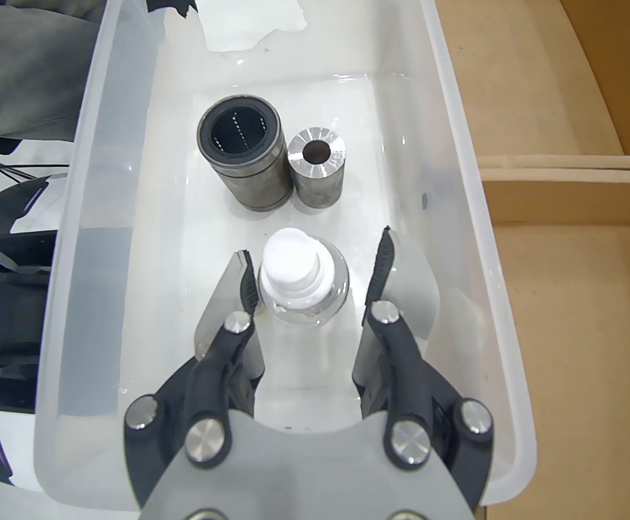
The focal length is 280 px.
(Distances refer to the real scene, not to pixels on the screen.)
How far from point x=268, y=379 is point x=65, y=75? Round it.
Roughly 49 centimeters
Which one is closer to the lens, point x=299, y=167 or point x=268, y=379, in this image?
Point x=299, y=167
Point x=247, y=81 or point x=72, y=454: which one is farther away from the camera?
Point x=247, y=81
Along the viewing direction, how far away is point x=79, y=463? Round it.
Roughly 11 centimeters
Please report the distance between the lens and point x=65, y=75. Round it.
Roughly 35 centimeters
